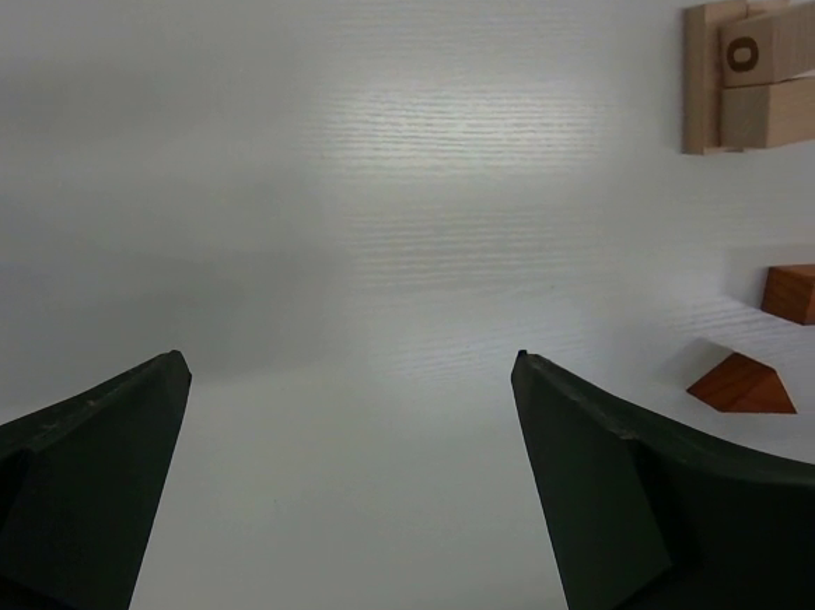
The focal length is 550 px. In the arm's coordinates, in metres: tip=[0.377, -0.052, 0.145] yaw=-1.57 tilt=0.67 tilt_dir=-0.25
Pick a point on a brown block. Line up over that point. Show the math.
Brown block: at (741, 385)
Spot straight below the gripper: (305, 272)
Gap right in the image ≈ 0.259 m
Gap up in the image ≈ -0.079 m
Image right, in the arm's axes = (cos(yaw), sin(yaw)) = (cos(-1.57), sin(-1.57)) = (0.001, -1.000)
Image up, in the arm's axes = (-sin(yaw), cos(yaw)) = (1.000, 0.001)
Move = gap right · image right + gap up · image up = 0.259 · (0.001, -1.000) + (-0.079) · (1.000, 0.001) = (-0.079, -0.259) m
Target = tip + move = (0.377, -0.052) + (-0.079, -0.259) = (0.298, -0.311) m
Length of the move = √((-0.079)² + (-0.259)²) = 0.271 m
Lined up already (within 0.02 m)? 0.271 ≥ 0.02, so no
